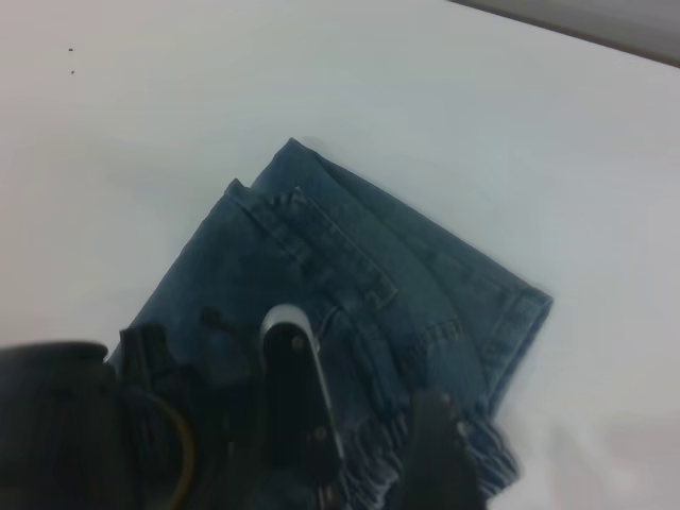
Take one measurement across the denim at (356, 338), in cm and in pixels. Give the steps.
Real size ~ 25.9 cm
Edge pixels: (198, 229), (502, 439)
Size in pixels = sqrt((502 - 198)**2 + (439 - 229)**2) = 369 px
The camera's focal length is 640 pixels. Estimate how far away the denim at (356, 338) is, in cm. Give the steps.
Depth = focal length * real size / size in pixels = 640 * 25.9 / 369 = 44.9 cm
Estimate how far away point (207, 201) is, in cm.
52.0
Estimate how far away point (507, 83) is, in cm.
47.3
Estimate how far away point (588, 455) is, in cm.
38.6
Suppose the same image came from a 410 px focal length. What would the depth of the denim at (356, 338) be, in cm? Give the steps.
Depth = focal length * real size / size in pixels = 410 * 25.9 / 369 = 28.8 cm
